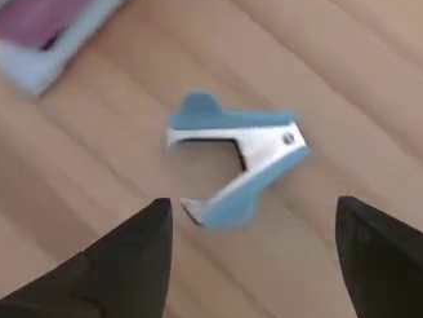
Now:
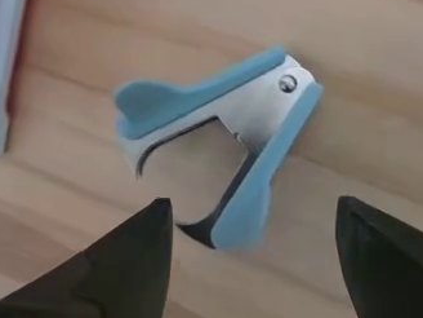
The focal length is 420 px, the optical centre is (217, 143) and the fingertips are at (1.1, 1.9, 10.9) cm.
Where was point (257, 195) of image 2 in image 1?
[245, 200]
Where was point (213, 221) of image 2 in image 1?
[207, 207]
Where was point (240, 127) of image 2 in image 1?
[247, 153]
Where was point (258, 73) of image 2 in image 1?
[272, 123]
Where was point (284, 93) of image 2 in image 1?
[283, 144]
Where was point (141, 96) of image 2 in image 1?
[198, 102]
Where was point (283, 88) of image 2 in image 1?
[283, 140]
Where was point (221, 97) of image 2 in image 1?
[244, 128]
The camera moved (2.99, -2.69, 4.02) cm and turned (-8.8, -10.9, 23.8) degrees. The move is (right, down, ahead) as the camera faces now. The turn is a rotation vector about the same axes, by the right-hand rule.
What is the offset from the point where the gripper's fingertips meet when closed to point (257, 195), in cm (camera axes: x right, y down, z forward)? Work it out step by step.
In image 1: (245, 200)
Lens distortion: small
Without the rotation = (245, 200) rotated by (8.8, 10.9, -23.8) degrees = (333, 104)
Disparity in y = 104 - 195 = -91 px
Pixels from centre = 104 - 143 = -39 px
Depth = (focal length * move down - pixels from centre * move ahead) / disparity = (420 * (-2.69) - (-39) * 4.02) / (-91) = (-1129.8 - (-156.78)) / (-91) = -973.02 / (-91) = 10.7 cm
Right of the camera = (x - centre x) * depth / focal length = (257 - 217) * 10.7 / 420 = 1.0 cm
Down from the camera = (y - centre y) * depth / focal length = (195 - 143) * 10.7 / 420 = 1.3 cm
From the fingertips = (right, down, depth) - fingertips = (1.0, 1.3, 10.7) - (1.1, 1.9, 10.9) = (-0.1, -0.6, -0.2) cm
Would closing now pinch that exact spot? yes
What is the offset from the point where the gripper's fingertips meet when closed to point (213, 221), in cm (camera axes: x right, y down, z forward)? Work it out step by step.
In image 1: (207, 207)
Lens distortion: small
Without the rotation = (207, 207) rotated by (8.8, 10.9, -23.8) degrees = (299, 126)
Disparity in y = 126 - 221 = -95 px
Pixels from centre = 126 - 143 = -17 px
Depth = (focal length * move down - pixels from centre * move ahead) / disparity = (420 * (-2.69) - (-17) * 4.02) / (-95) = (-1129.8 - (-68.34)) / (-95) = -1061.46 / (-95) = 11.2 cm
Right of the camera = (x - centre x) * depth / focal length = (213 - 217) * 11.2 / 420 = -0.1 cm
Down from the camera = (y - centre y) * depth / focal length = (221 - 143) * 11.2 / 420 = 2.1 cm
From the fingertips = (right, down, depth) - fingertips = (-0.1, 2.1, 11.2) - (1.1, 1.9, 10.9) = (-1.2, 0.2, 0.3) cm
Would closing now pinch that exact spot? yes
